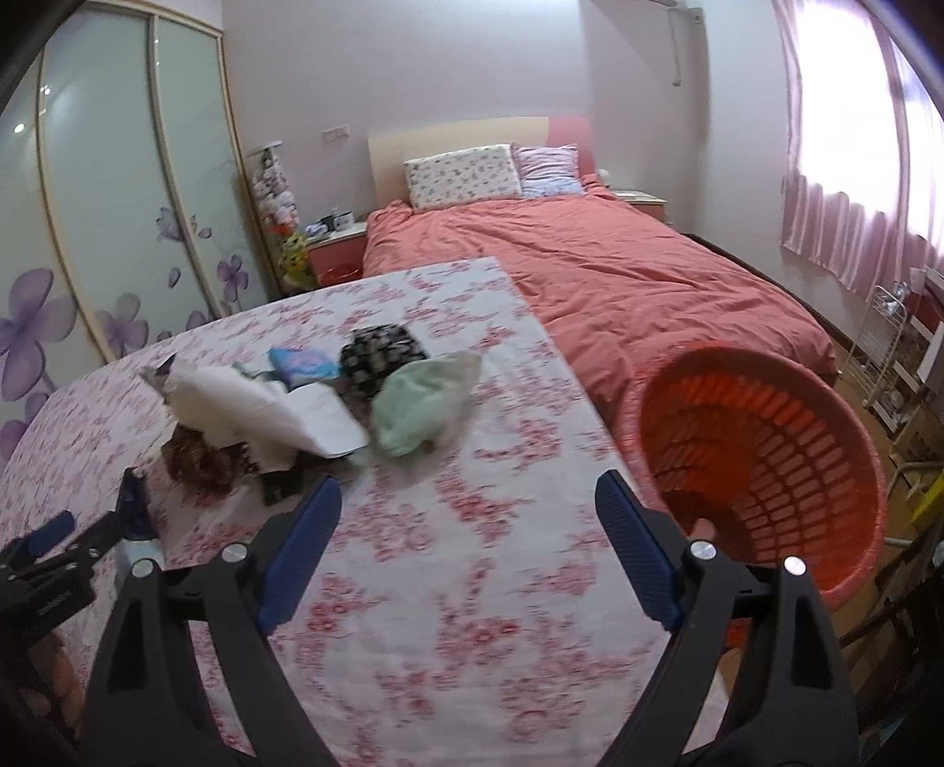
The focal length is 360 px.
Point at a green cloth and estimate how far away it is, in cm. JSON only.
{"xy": [420, 397], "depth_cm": 23.6}
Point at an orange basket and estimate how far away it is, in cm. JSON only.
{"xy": [738, 438], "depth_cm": 33.8}
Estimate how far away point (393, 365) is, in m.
0.26
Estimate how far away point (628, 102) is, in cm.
187.2
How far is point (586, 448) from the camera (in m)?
0.23
